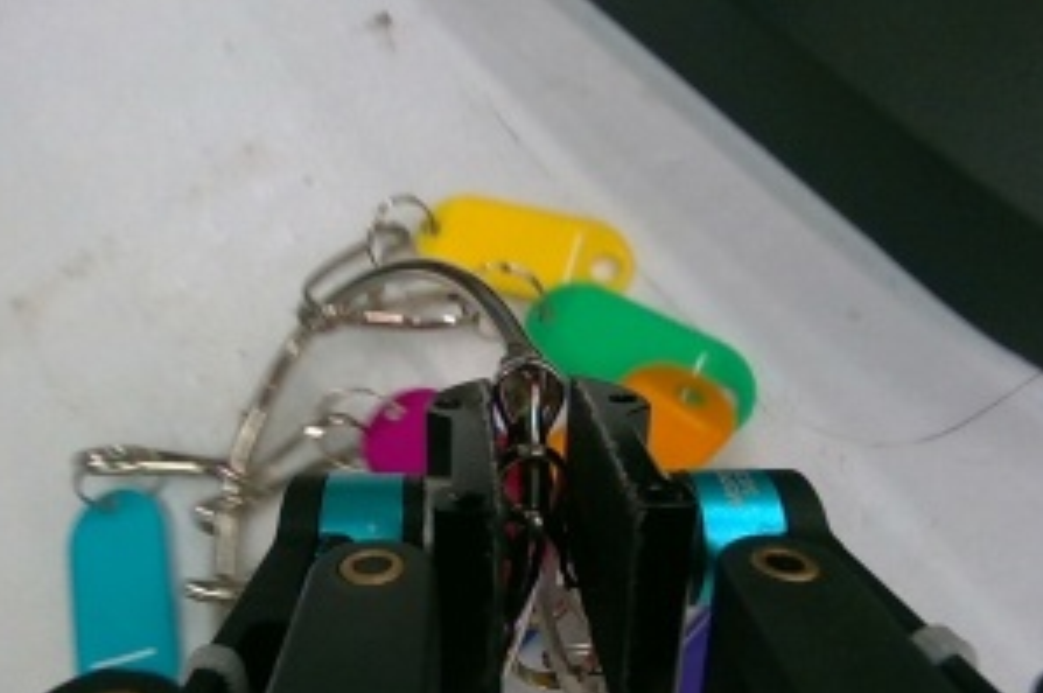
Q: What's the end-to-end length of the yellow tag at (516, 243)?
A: 4.8 cm.
